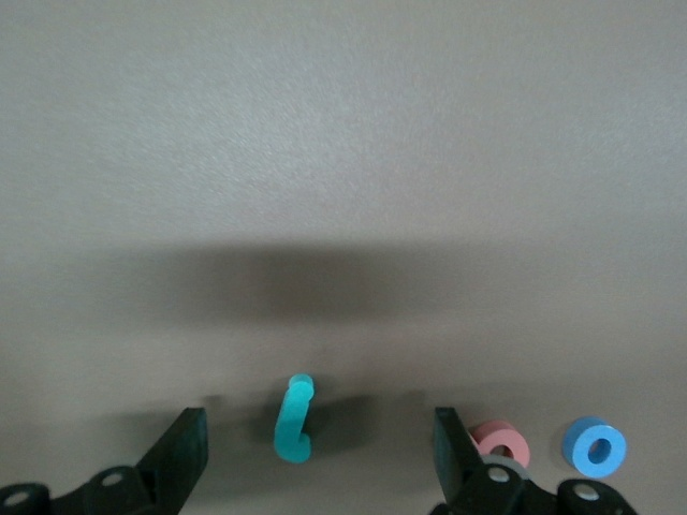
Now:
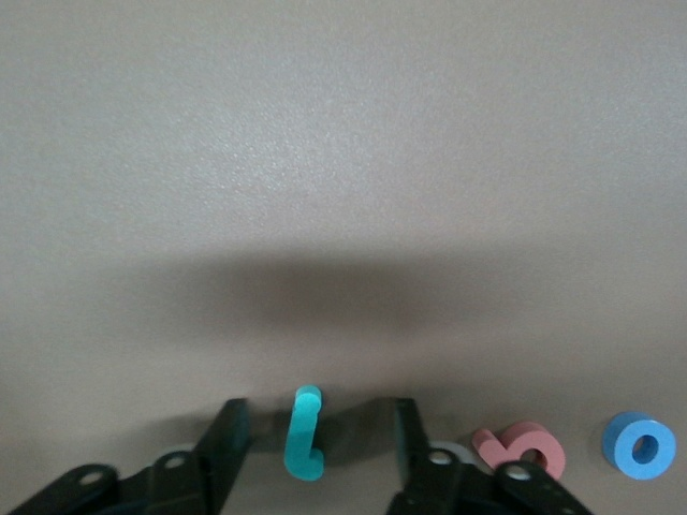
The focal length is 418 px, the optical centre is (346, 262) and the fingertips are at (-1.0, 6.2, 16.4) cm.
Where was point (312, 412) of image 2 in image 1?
[305, 399]
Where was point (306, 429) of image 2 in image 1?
[297, 416]
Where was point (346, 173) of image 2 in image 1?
[355, 177]
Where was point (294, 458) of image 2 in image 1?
[283, 442]
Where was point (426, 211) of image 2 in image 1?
[426, 220]
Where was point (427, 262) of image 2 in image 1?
[423, 265]
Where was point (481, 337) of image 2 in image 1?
[465, 338]
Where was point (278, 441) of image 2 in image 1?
[267, 426]
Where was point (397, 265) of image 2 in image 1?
[395, 267]
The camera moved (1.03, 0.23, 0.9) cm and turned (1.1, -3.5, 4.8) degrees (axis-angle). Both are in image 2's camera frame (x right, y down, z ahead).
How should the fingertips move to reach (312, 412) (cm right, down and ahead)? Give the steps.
Same point in image 1: (305, 399)
Lens distortion: small
With the camera's turn undone = (305, 399) rotated by (-1.1, 3.5, -4.8) degrees = (342, 409)
Shift in x = 342 − 312 = 30 px
Pixels from centre = 342 − 346 = -4 px
Depth = (focal length × move right − pixels from centre × move ahead) ÷ shift = (418 × 1.03 − (-4) × 0.9) ÷ 30 = (430.54 − (-3.6)) ÷ 30 = 434.14 ÷ 30 = 14.5 cm
Right of the camera = (x − centre x) × depth ÷ focal length = (312 − 346) × 14.5 ÷ 418 = -1.2 cm
Down from the camera = (y − centre y) × depth ÷ focal length = (412 − 262) × 14.5 ÷ 418 = 5.2 cm
From the fingertips = (right, down, depth) − fingertips = (-1.2, 5.2, 14.5) − (-1.0, 6.2, 16.4) = (-0.2, -1.0, -1.9) cm
Between the fingers? maybe
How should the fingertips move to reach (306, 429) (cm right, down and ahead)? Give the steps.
Same point in image 1: (297, 416)
Lens distortion: small
With the camera's turn undone = (297, 416) rotated by (-1.1, 3.5, -4.8) degrees = (336, 427)
Shift in x = 336 − 306 = 30 px
Pixels from centre = 336 − 346 = -10 px
Depth = (focal length × move right − pixels from centre × move ahead) ÷ shift = (418 × 1.03 − (-10) × 0.9) ÷ 30 = (430.54 − (-9)) ÷ 30 = 439.54 ÷ 30 = 14.7 cm
Right of the camera = (x − centre x) × depth ÷ focal length = (306 − 346) × 14.7 ÷ 418 = -1.4 cm
Down from the camera = (y − centre y) × depth ÷ focal length = (429 − 262) × 14.7 ÷ 418 = 5.9 cm
From the fingertips = (right, down, depth) − fingertips = (-1.4, 5.9, 14.7) − (-1.0, 6.2, 16.4) = (-0.4, -0.3, -1.7) cm
Between the fingers? yes
